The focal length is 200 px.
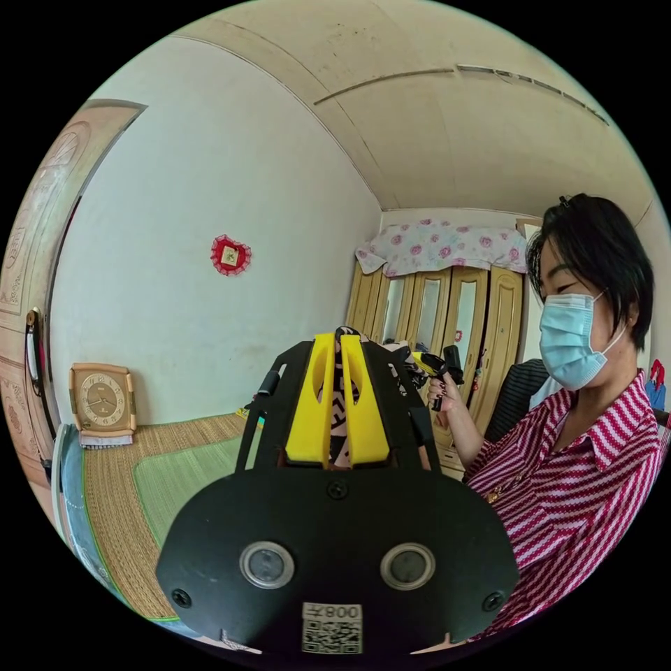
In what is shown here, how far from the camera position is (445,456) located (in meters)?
1.851

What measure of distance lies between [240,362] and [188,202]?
120.9 centimetres

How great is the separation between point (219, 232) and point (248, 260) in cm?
31.1

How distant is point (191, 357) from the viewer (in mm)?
1072

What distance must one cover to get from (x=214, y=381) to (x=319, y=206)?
196.0 cm

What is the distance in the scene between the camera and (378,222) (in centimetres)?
303.3

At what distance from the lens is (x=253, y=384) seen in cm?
155.7

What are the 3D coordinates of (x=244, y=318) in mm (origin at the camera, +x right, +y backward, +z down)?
(-723, -1384, -187)

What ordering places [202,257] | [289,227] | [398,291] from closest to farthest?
[202,257] < [289,227] < [398,291]

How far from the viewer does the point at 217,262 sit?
111.2 cm

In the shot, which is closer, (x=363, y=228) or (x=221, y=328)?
(x=221, y=328)

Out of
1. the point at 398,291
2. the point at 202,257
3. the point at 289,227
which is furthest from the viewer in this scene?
the point at 398,291

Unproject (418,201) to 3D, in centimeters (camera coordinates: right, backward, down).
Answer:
(131.1, -264.1, -235.6)

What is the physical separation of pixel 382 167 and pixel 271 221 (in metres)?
2.021

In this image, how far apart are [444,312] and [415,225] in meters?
1.165

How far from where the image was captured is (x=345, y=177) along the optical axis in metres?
2.061

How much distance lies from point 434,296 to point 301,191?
1.828 metres

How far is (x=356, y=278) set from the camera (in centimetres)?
260.8

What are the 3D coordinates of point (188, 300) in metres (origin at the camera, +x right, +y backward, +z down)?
(-0.947, -0.998, -0.263)

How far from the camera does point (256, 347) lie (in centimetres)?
152.2

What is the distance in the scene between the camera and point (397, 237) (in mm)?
2264

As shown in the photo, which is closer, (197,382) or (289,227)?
(197,382)

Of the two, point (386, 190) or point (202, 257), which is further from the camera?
point (386, 190)
